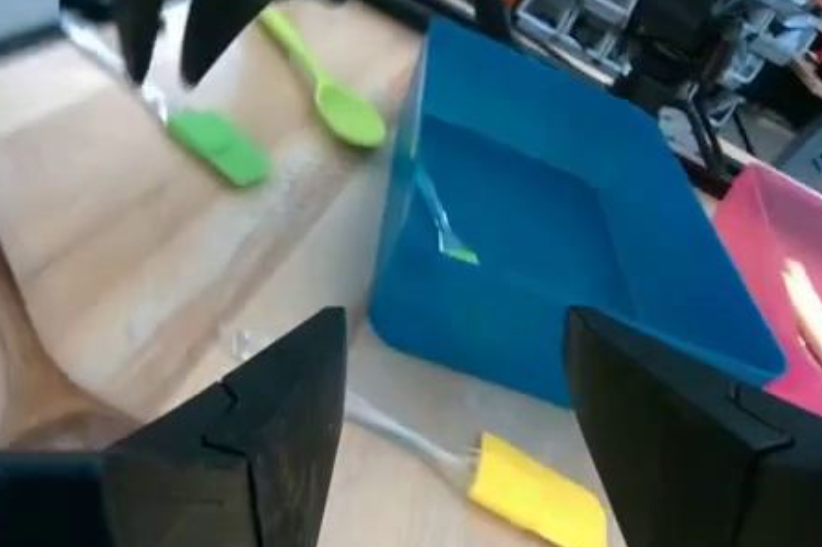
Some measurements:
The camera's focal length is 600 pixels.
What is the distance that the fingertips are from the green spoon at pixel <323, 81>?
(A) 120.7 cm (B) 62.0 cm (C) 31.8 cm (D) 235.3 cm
(C)
